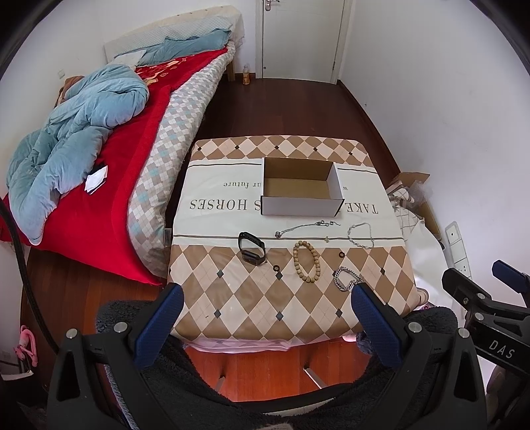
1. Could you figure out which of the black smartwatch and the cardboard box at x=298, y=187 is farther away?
The cardboard box
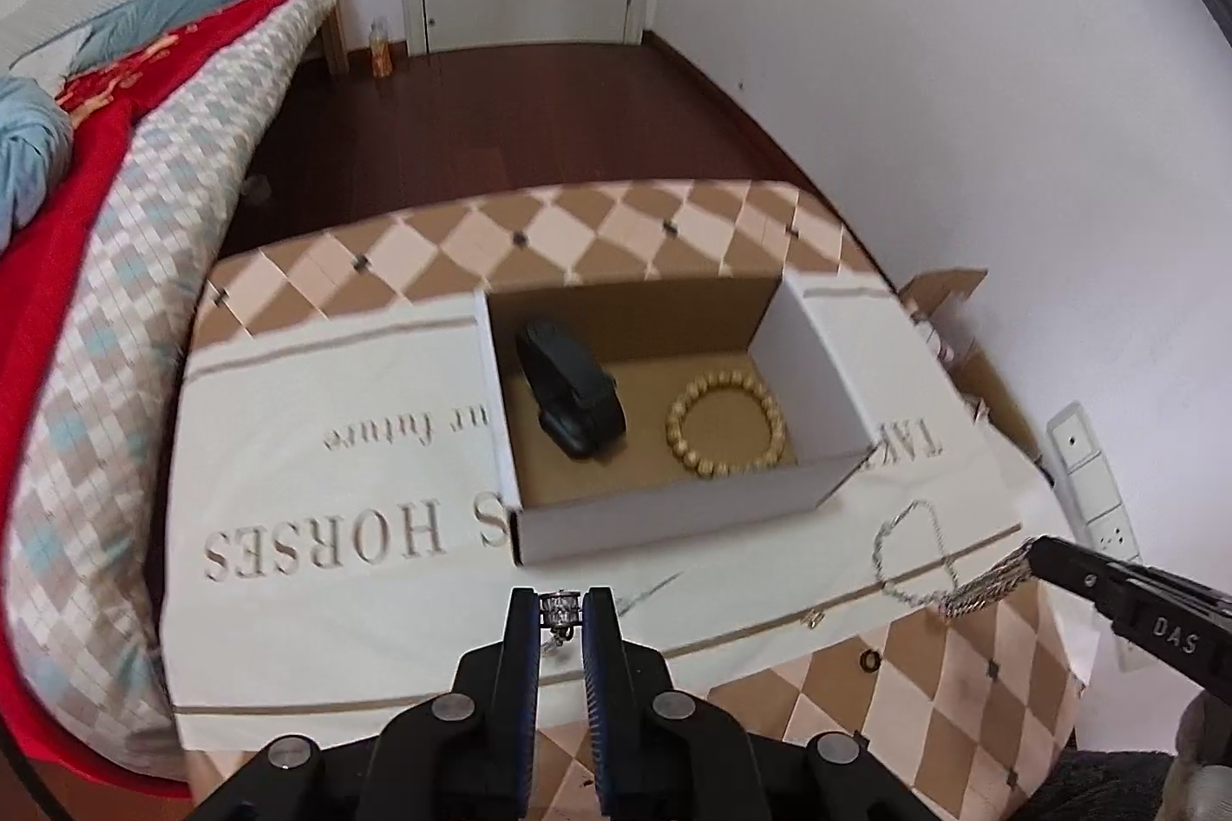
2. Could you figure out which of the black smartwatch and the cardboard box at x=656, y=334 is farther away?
The cardboard box
